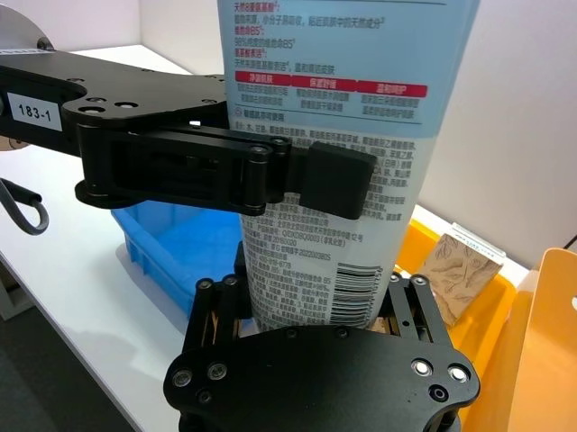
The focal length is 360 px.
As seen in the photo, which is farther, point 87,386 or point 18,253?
point 87,386

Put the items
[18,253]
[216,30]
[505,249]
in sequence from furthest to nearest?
[216,30]
[505,249]
[18,253]

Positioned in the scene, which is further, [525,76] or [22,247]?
[525,76]

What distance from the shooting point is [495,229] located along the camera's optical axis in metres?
0.547

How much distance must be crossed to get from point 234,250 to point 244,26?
35.5 cm

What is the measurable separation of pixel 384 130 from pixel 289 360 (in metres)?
0.075

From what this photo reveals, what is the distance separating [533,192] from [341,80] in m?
0.519

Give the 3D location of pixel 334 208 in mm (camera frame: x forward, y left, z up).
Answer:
(103, -13, 2)

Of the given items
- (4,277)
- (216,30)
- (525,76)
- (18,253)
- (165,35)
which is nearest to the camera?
(18,253)

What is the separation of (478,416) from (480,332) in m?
0.113

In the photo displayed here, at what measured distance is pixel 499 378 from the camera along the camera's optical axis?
0.268 meters

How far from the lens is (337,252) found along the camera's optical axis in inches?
4.65

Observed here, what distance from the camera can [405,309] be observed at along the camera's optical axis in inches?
5.56

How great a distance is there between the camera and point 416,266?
1.473ft

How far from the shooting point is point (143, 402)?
0.289 meters

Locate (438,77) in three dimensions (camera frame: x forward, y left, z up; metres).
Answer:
(0.078, -0.033, 0.031)

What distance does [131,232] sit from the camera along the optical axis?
1.092ft

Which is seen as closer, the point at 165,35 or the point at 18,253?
the point at 18,253

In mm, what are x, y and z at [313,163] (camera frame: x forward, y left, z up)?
(99, -7, 15)

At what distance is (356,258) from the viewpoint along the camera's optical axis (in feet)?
0.388

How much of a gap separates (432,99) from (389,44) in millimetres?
18

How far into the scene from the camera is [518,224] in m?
0.523

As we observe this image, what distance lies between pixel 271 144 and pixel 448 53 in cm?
5.0
